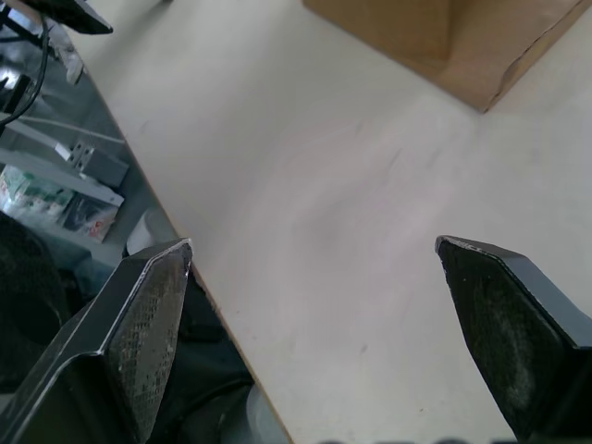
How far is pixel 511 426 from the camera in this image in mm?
70

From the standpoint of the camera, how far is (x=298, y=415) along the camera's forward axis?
0.12 metres

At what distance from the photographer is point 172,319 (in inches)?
3.20

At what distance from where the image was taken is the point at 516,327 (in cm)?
6.2

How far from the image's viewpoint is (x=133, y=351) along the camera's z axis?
0.204ft

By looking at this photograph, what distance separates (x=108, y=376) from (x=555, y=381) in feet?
0.23

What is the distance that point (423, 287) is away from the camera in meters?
0.10

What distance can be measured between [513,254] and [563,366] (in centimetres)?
2.5

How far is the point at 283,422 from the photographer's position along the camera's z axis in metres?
0.12

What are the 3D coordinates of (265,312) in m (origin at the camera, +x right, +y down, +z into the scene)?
(-0.012, 0.036, 0.143)

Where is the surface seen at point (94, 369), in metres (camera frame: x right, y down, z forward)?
(-0.030, 0.022, 0.053)

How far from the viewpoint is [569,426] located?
0.195 ft

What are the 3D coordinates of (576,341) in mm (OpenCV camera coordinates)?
(36, 16, 46)

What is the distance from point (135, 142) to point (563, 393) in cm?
23.9

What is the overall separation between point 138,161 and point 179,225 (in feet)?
0.21

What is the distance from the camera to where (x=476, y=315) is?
0.250 ft
